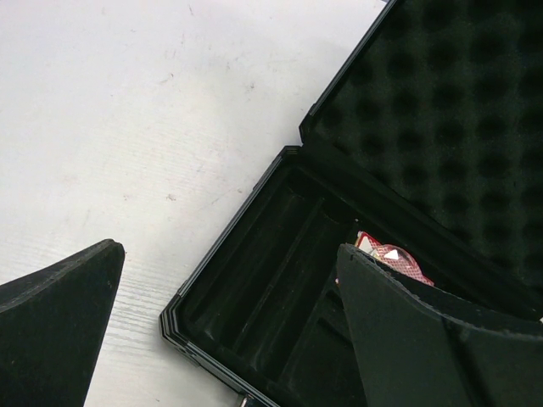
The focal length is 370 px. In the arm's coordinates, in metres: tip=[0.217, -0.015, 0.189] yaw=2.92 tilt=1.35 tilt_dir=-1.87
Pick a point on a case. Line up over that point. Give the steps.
Case: pixel (445, 161)
Where the gripper would land: (178, 308)
Error right in the picture ≈ 0.236 m
Error up in the picture ≈ 0.143 m
Picture right, in the arm's axes = (cos(yaw), sin(yaw)) = (cos(2.92), sin(2.92)) = (-0.976, 0.220)
Picture up, in the arm's axes = (-sin(yaw), cos(yaw)) = (-0.220, -0.976)
Move = error right × picture right + error up × picture up = 0.236 × (-0.976, 0.220) + 0.143 × (-0.220, -0.976) = (-0.262, -0.088) m
Goal = tip + move = (0.217, -0.015) + (-0.262, -0.088) = (-0.045, -0.103) m
Distance to move = √((-0.262)² + (-0.088)²) = 0.276 m
Already lined up (within 0.02 m)? 0.276 ≥ 0.02, so no
